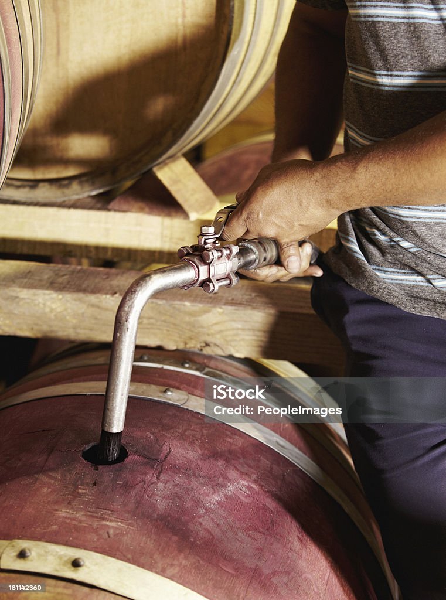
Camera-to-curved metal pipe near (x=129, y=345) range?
approx. 106 centimetres

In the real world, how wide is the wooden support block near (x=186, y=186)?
approx. 6 centimetres

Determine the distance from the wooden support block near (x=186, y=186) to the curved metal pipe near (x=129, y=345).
approx. 65 centimetres

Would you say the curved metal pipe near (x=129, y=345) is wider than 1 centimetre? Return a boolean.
true

